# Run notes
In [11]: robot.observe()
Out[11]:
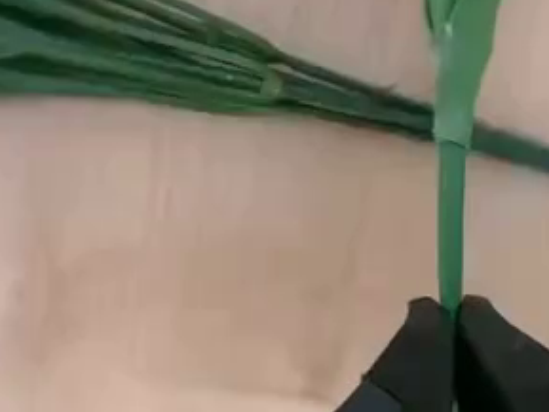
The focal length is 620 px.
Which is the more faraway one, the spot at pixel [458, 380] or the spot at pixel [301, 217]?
spot at pixel [301, 217]
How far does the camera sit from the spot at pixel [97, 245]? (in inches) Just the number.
5.8
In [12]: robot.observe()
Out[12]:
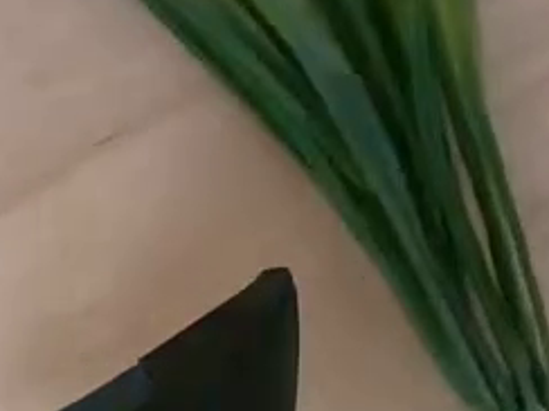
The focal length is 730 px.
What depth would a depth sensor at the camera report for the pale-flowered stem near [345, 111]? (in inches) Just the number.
4.3
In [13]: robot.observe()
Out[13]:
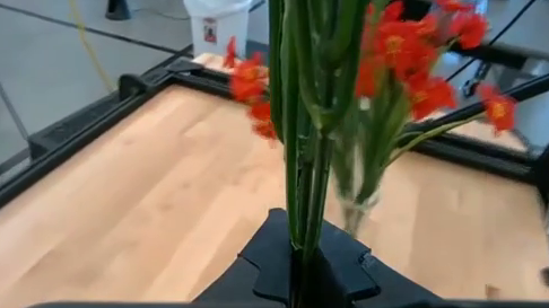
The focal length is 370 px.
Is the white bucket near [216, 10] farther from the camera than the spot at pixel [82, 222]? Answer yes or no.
yes
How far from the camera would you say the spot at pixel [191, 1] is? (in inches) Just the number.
97.1
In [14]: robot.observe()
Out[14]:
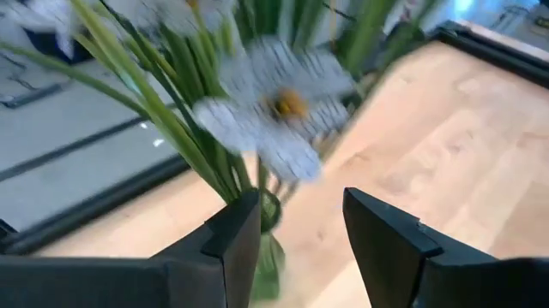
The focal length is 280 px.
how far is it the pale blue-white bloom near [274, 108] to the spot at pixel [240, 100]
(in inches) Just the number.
0.4
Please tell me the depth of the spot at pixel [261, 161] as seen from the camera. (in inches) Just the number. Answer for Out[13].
24.8
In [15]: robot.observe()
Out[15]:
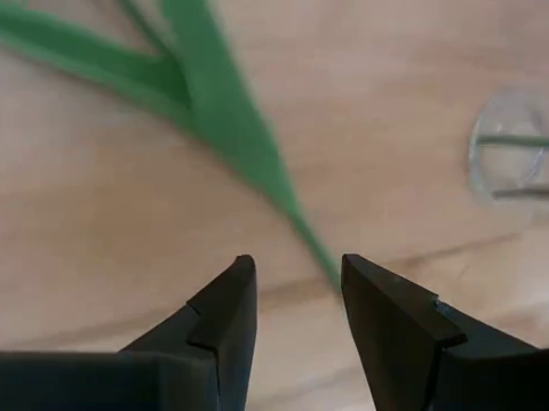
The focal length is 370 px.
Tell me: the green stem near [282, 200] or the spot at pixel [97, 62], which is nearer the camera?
spot at pixel [97, 62]
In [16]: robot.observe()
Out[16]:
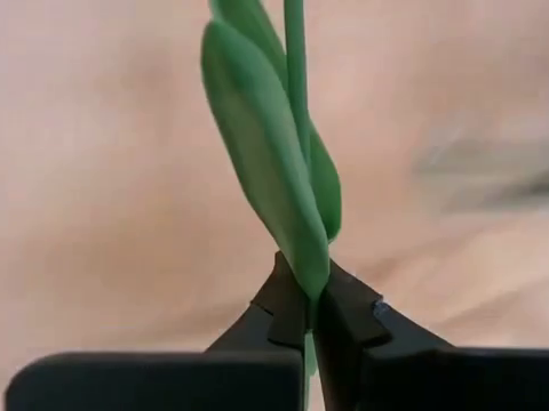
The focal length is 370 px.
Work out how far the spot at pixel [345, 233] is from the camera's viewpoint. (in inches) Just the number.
7.2
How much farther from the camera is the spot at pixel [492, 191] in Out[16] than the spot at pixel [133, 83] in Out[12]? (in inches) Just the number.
3.8
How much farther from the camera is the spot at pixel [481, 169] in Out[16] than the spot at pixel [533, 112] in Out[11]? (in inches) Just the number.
3.2
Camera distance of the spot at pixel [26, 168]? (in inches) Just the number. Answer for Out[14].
54.1
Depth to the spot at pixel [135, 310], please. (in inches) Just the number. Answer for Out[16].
5.8
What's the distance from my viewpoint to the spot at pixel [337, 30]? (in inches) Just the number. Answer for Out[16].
6.6
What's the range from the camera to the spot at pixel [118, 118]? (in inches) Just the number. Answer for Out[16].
5.4
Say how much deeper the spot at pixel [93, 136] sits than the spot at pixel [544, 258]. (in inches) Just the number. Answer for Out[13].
3.6
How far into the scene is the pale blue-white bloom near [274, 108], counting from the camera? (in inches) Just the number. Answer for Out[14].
2.9
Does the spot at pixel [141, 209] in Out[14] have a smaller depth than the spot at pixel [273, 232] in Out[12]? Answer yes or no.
no
